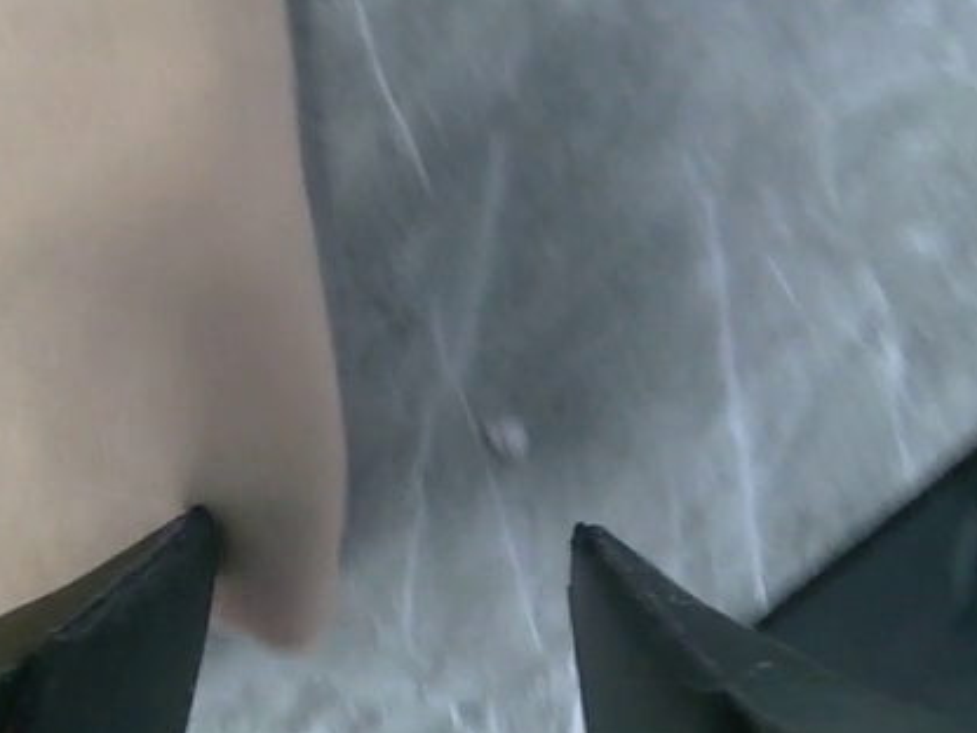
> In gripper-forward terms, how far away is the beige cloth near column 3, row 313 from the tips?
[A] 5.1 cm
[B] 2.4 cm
B
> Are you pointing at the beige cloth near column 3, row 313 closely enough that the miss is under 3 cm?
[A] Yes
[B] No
B
